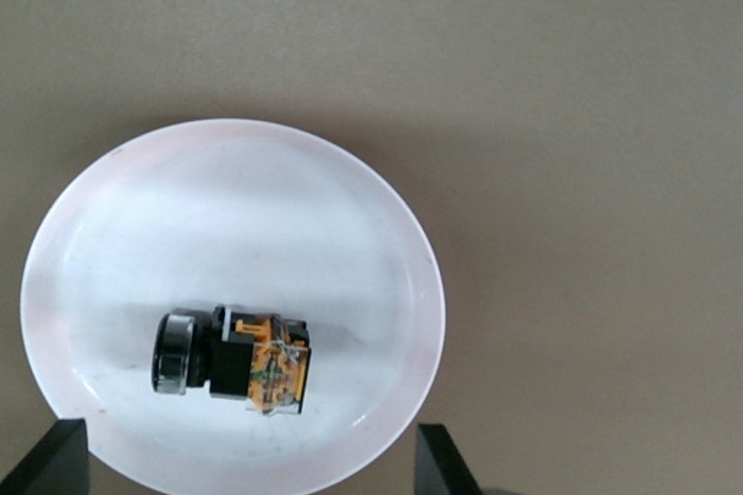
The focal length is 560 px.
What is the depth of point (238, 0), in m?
0.23
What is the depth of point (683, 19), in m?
0.23
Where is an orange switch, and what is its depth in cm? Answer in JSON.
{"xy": [241, 354], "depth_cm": 23.7}
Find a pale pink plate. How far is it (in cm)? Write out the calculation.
Position in the image: (232, 202)
Opposite edges: (20, 312), (445, 312)
Size in pixels = 445 - 20 = 425 px
Physical size ≈ 18.5 cm
Depth = focal length · physical size / size in pixels = 560 · 18.5 / 425 = 24.4 cm
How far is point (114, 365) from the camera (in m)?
0.27
